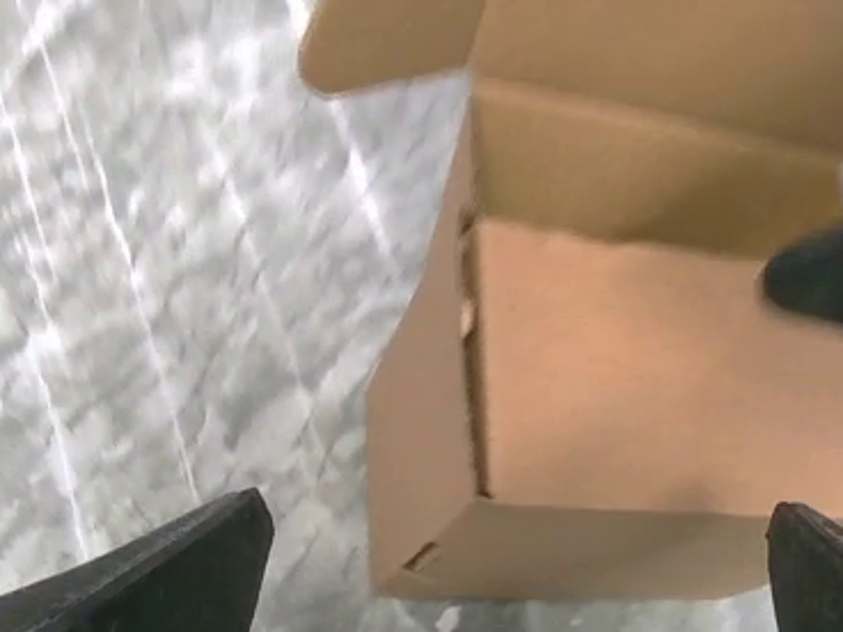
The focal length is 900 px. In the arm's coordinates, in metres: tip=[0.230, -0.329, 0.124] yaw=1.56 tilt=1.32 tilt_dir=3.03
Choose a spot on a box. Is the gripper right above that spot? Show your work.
Box: at (686, 35)
Going straight down, the gripper lands at: (382, 629)
Error right in the image ≈ 0.032 m
Error up in the image ≈ 0.107 m
Image right, in the arm's axes = (cos(yaw), sin(yaw)) = (cos(1.56), sin(1.56)) = (0.011, 1.000)
Image up, in the arm's axes = (-sin(yaw), cos(yaw)) = (-1.000, 0.011)
Move = error right × image right + error up × image up = 0.032 × (0.011, 1.000) + 0.107 × (-1.000, 0.011) = (-0.107, 0.033) m
Target = tip + move = (0.230, -0.329) + (-0.107, 0.033) = (0.123, -0.296) m
Distance to move = √((-0.107)² + 0.033²) = 0.112 m
Lined up (within 0.02 m)? 0.112 ≥ 0.02, so no
